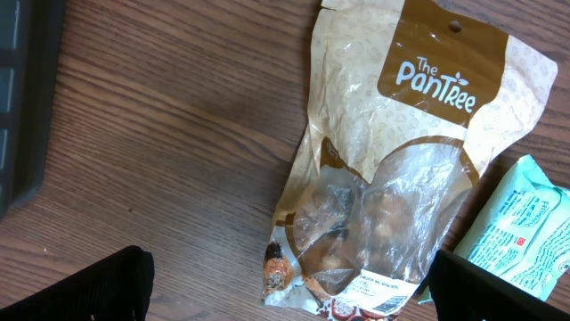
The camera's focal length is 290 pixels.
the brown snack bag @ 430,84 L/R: Right.
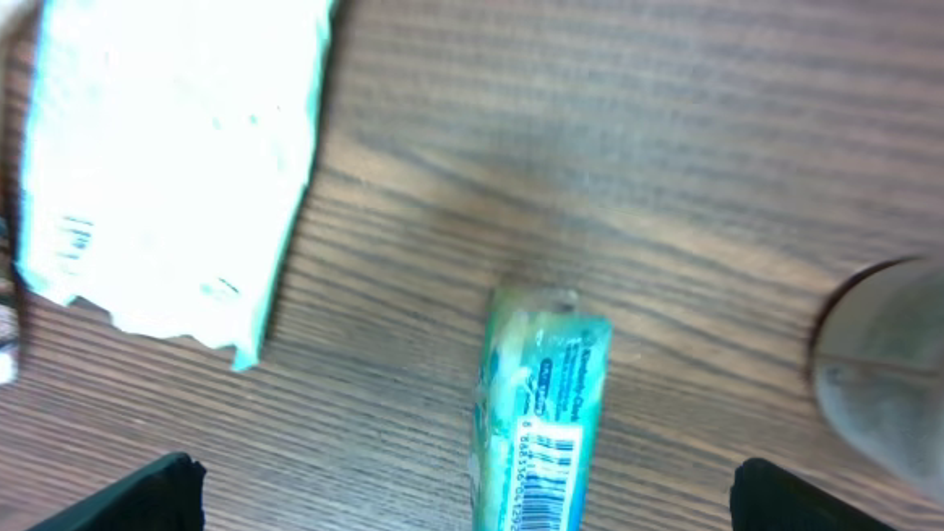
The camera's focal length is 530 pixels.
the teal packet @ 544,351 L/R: Right.
